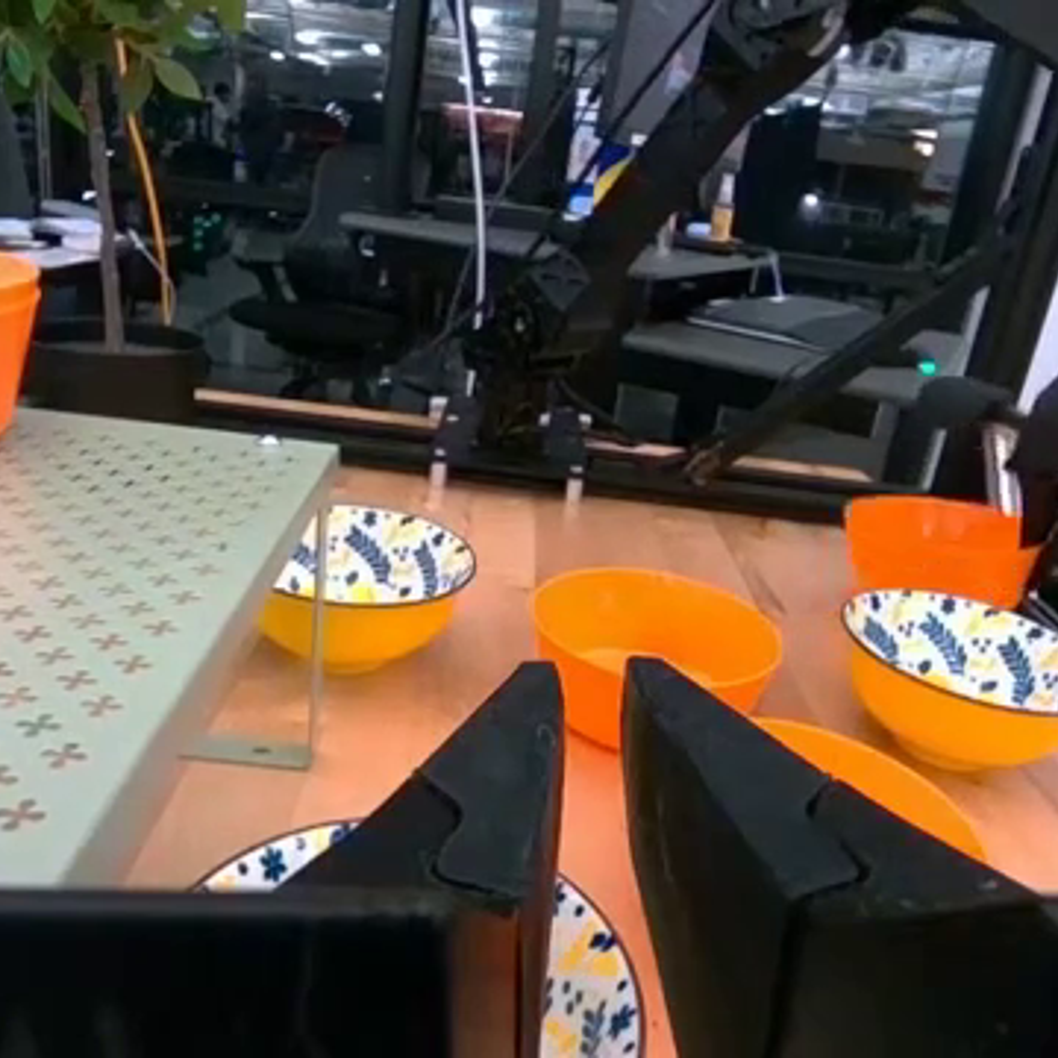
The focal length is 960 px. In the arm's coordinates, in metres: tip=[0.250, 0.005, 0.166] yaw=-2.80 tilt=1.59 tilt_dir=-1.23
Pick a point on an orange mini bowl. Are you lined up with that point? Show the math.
Orange mini bowl: pixel (915, 789)
Spot straight below the gripper: (538, 1007)
Offset right in the image ~ 0.159 m
Offset up in the image ~ 0.202 m
Image right, in the arm's axes = (cos(yaw), sin(yaw)) = (cos(-2.80), sin(-2.80)) = (-0.942, -0.335)
Image up, in the arm's axes = (-sin(yaw), cos(yaw)) = (0.335, -0.942)
Move = offset right * image right + offset up * image up = 0.159 * (-0.942, -0.335) + 0.202 * (0.335, -0.942) = (-0.082, -0.244) m
New position = tip + move = (0.250, 0.005) + (-0.082, -0.244) = (0.168, -0.239) m
Distance to move = sqrt((-0.082)**2 + (-0.244)**2) = 0.257 m
Lined up (within 0.02 m)? 0.257 >= 0.02, so no
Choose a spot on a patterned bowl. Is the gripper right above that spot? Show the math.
Patterned bowl: pixel (595, 1003)
Spot straight below the gripper: (538, 1007)
Offset right in the image ~ 0.030 m
Offset up in the image ~ 0.087 m
Image right, in the arm's axes = (cos(yaw), sin(yaw)) = (cos(-2.80), sin(-2.80)) = (-0.942, -0.335)
Image up, in the arm's axes = (-sin(yaw), cos(yaw)) = (0.335, -0.942)
Move = offset right * image right + offset up * image up = 0.030 * (-0.942, -0.335) + 0.087 * (0.335, -0.942) = (0.001, -0.092) m
New position = tip + move = (0.250, 0.005) + (0.001, -0.092) = (0.251, -0.087) m
Distance to move = sqrt(0.001**2 + (-0.092)**2) = 0.092 m
Lined up (within 0.02 m)? 0.092 >= 0.02, so no
